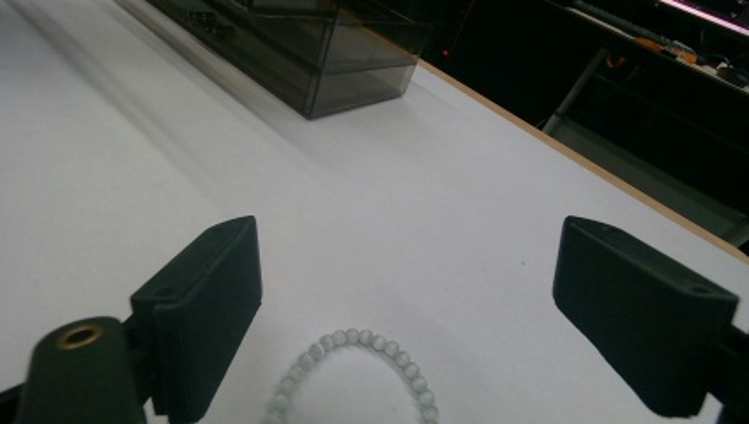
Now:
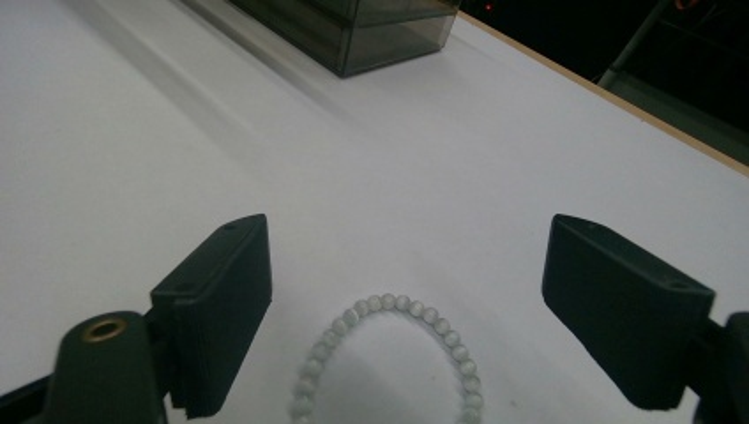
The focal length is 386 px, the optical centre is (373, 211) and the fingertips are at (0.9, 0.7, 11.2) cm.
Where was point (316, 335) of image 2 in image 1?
[283, 369]
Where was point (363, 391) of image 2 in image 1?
out of view
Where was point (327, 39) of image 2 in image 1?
[297, 84]
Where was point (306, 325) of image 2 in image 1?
[273, 360]
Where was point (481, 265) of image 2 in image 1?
[439, 300]
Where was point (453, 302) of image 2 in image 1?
[413, 335]
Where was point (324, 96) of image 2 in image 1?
[292, 136]
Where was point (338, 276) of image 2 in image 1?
[304, 311]
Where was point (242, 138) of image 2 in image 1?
[212, 175]
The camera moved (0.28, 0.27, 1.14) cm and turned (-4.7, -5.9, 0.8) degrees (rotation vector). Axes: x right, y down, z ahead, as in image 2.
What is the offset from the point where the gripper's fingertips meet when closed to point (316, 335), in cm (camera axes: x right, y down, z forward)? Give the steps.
Match in image 1: (283, 369)
Lens distortion: small
Without the rotation = (283, 369) rotated by (4.7, 5.9, -0.8) degrees = (328, 332)
Disparity in x = 328 - 316 = 12 px
Pixels from centre = 328 - 373 = -45 px
Depth = (focal length × move right - pixels from centre × move ahead) / disparity = (386 × 0.28 - (-45) × 1.14) / 12 = (108.08 - (-51.3)) / 12 = 159.38 / 12 = 13.3 cm
Right of the camera = (x - centre x) × depth / focal length = (316 - 373) × 13.3 / 386 = -2.0 cm
Down from the camera = (y - centre y) × depth / focal length = (335 - 211) × 13.3 / 386 = 4.3 cm
From the fingertips = (right, down, depth) - fingertips = (-2.0, 4.3, 13.3) - (0.9, 0.7, 11.2) = (-2.9, 3.6, 2.1) cm
Would closing now pinch that exact spot? no
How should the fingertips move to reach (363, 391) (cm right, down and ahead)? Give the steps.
Match in image 1: out of view, so can't triangulate
Depth by eye ≈ 12.3 cm
Right of the camera = (x - centre x) × depth / focal length = (363 - 373) × 12.3 / 386 = -0.3 cm
Down from the camera = (y - centre y) × depth / focal length = (391 - 211) × 12.3 / 386 = 5.7 cm
From the fingertips = (right, down, depth) - fingertips = (-0.3, 5.7, 12.3) - (0.9, 0.7, 11.2) = (-1.2, 5.0, 1.1) cm
Would closing now pinch that exact spot? no
